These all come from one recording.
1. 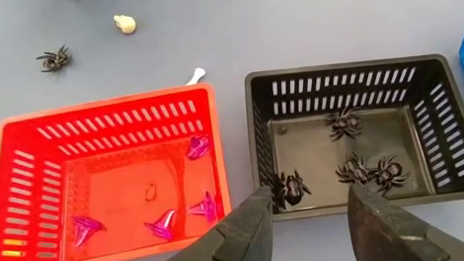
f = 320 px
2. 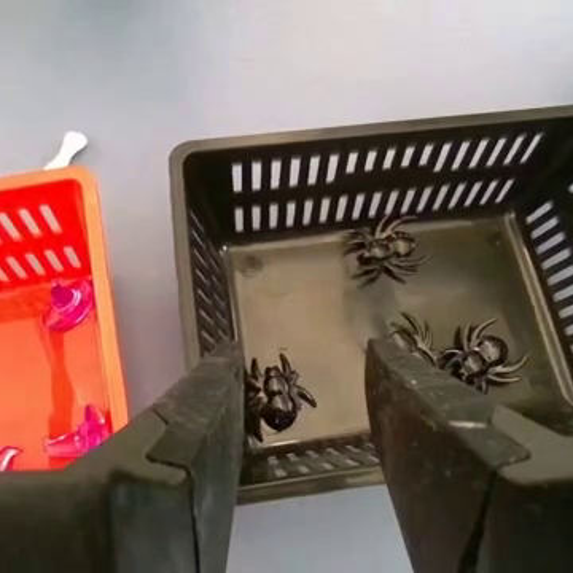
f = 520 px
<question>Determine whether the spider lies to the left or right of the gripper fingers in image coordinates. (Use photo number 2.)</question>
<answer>right</answer>
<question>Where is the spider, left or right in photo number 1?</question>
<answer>left</answer>
